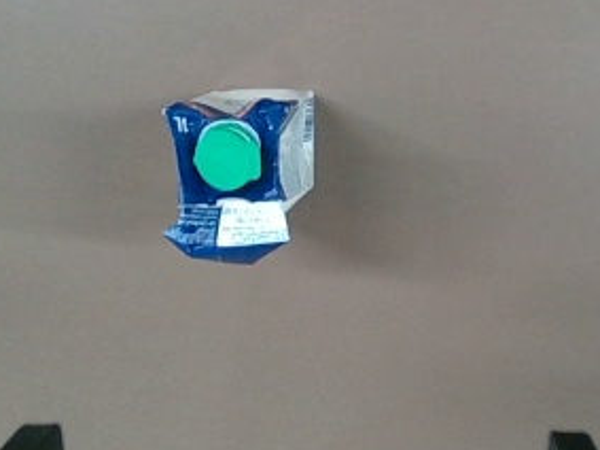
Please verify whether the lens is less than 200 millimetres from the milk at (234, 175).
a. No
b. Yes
a. No
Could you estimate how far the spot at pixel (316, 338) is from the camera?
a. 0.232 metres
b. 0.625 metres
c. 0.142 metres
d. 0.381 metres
b. 0.625 metres
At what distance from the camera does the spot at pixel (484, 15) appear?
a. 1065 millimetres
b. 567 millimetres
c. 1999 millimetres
b. 567 millimetres
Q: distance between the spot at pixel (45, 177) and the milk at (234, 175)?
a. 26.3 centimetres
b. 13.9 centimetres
a. 26.3 centimetres
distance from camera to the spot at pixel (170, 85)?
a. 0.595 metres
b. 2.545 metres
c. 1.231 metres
a. 0.595 metres
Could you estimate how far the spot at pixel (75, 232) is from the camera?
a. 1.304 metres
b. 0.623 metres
b. 0.623 metres
